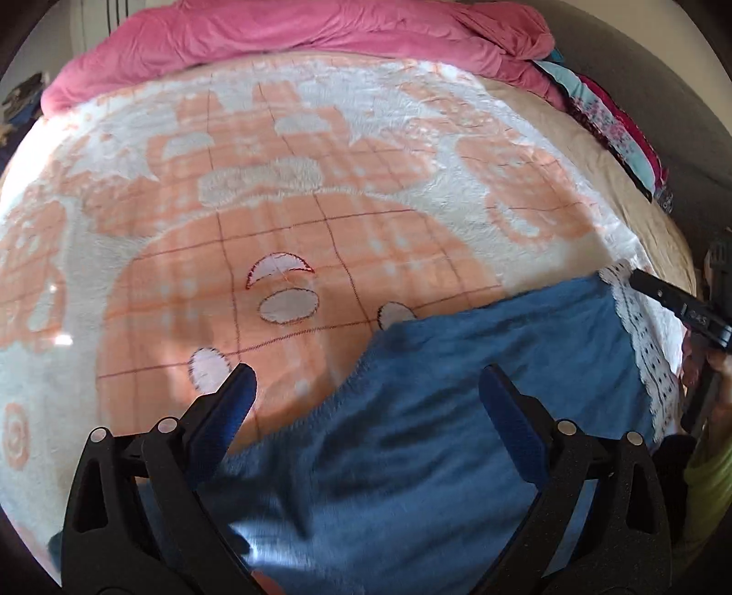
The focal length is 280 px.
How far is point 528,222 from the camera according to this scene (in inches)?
9.66

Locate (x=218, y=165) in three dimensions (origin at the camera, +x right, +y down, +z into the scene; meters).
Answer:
(-0.130, -0.111, 0.206)

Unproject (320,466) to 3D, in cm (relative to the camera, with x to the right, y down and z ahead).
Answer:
(-2.1, 8.0, 10.9)

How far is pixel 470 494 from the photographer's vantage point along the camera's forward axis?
11.4 cm

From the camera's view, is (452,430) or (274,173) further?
(274,173)

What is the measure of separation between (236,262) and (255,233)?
0.025 m

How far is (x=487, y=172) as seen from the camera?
27.1 cm

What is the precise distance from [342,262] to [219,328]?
89mm

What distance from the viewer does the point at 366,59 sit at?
16.99 inches

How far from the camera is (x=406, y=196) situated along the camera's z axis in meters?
0.224

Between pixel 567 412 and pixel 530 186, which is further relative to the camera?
pixel 530 186

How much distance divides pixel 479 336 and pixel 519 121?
0.470 m

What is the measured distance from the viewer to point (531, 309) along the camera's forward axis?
17.8 centimetres

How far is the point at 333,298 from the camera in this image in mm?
170

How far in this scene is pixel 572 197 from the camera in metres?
0.295

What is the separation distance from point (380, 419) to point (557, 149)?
1.822 feet

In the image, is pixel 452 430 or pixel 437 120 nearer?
pixel 452 430

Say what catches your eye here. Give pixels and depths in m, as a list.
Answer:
- pants (457, 389): 0.140 m
